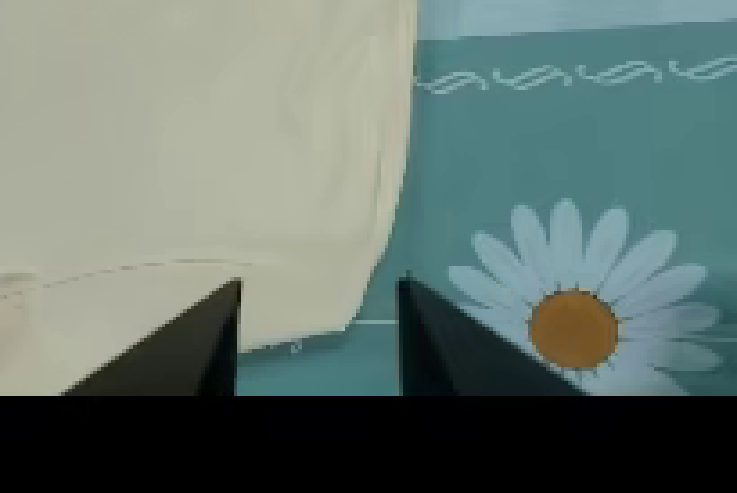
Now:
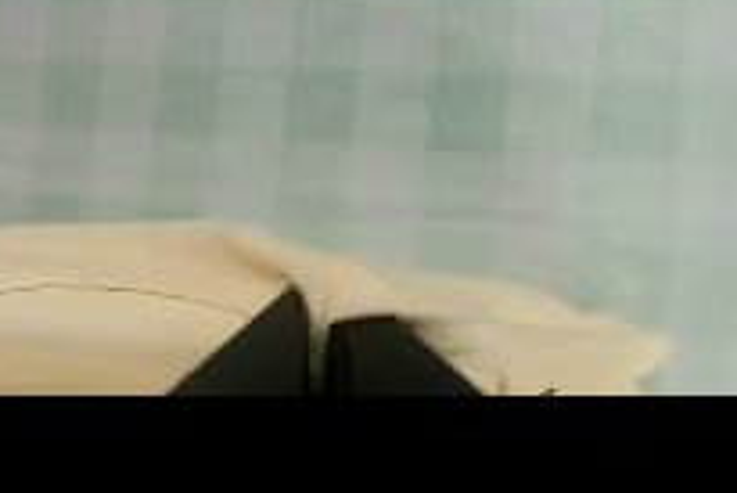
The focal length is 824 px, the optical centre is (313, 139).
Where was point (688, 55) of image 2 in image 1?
out of view
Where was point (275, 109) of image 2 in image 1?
out of view
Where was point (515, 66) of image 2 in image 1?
out of view
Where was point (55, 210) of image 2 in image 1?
out of view
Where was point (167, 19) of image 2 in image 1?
out of view
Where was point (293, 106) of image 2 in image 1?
out of view
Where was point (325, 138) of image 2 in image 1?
out of view
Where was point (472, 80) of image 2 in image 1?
out of view
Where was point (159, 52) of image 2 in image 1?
out of view
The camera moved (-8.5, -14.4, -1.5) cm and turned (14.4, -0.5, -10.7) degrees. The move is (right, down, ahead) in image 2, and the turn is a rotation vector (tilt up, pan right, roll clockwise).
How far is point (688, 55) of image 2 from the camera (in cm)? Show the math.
In image 1: out of view, so can't triangulate
Estimated depth ≈ 38.5 cm
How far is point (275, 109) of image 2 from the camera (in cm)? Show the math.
In image 1: out of view, so can't triangulate
Estimated depth ≈ 44.9 cm
